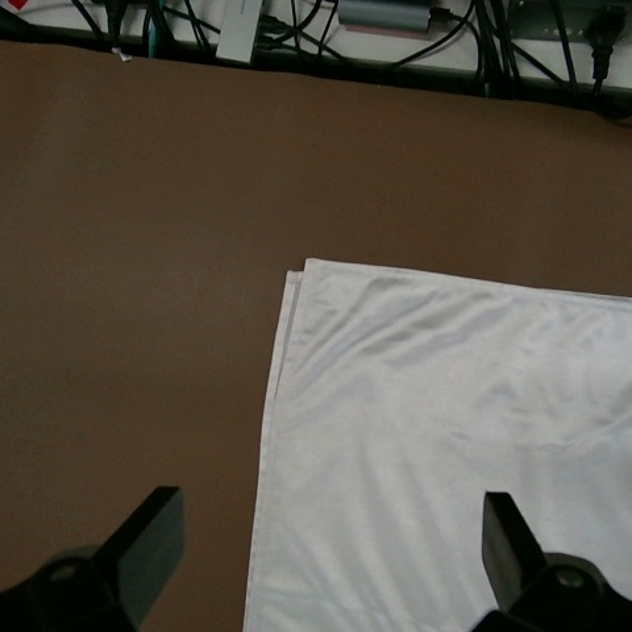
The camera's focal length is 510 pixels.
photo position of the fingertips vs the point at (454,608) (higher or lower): higher
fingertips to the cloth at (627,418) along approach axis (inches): 12.7
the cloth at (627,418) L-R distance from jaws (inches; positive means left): -10.3
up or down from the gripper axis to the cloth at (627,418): down
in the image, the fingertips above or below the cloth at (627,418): below
